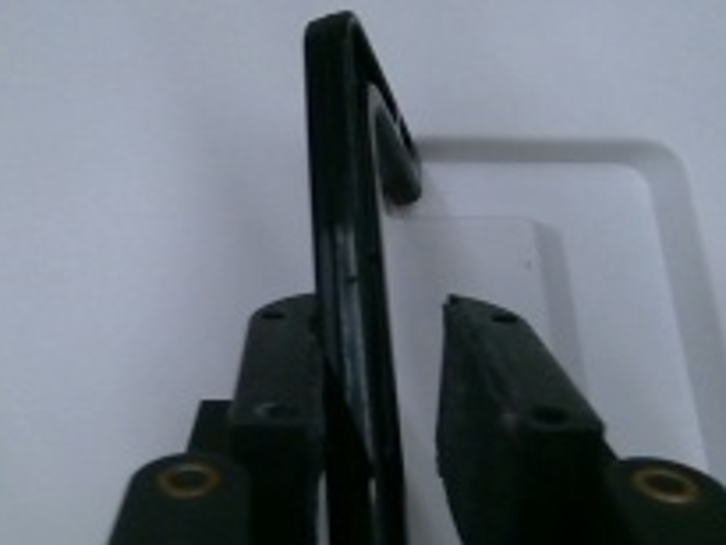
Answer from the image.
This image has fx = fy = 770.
In this picture, how far from the camera is point [416, 401]? In mm, please. Tell me briefly.
Roughly 118 mm from the viewpoint.

What distance separates point [490, 189] from the camera? In mm, please. Tell me briefly.
I'd estimate 149 mm.

How far apart, point to point, are point [490, 189] and point [416, 401]? In mm, please. Tell me briefly.
Looks like 50 mm.

How far off is point [111, 132] from whoever took this picture? In mm, please. Tell me briefly.
Around 137 mm.

